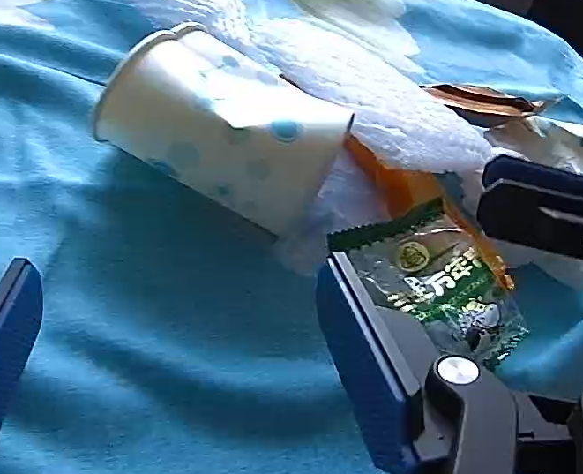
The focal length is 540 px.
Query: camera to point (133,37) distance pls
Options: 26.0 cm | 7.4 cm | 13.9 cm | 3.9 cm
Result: 26.0 cm
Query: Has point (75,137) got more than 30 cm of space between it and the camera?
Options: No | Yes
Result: No
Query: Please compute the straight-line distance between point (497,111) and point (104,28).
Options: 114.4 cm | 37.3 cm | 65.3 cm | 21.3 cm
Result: 21.3 cm
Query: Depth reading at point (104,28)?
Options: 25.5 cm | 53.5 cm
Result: 25.5 cm
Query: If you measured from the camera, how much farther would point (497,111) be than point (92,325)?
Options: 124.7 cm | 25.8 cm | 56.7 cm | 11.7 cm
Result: 11.7 cm
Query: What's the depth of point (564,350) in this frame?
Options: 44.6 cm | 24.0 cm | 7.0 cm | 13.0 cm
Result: 24.0 cm
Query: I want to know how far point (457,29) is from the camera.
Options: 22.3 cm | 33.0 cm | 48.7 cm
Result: 48.7 cm
